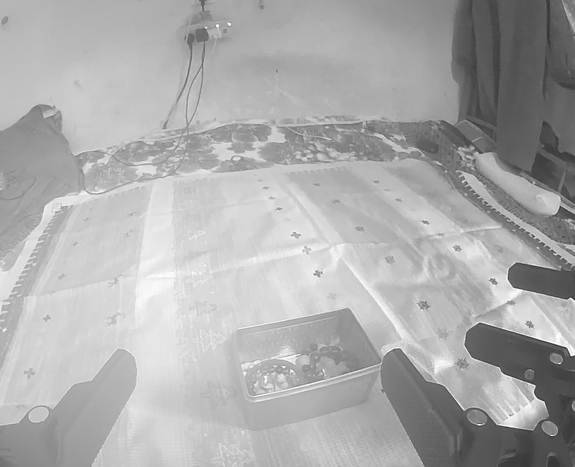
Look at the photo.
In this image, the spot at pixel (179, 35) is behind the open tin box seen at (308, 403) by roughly 613 millimetres.
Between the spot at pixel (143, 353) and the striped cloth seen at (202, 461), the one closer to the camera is the striped cloth seen at (202, 461).
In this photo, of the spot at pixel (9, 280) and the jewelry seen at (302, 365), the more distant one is the spot at pixel (9, 280).
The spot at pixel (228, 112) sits 1083 millimetres from the camera.
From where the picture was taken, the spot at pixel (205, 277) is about 479 millimetres away.
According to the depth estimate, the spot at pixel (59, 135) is 875 millimetres from the camera.
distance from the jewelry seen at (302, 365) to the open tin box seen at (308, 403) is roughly 67 millimetres
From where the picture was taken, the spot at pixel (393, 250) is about 559 millimetres away.
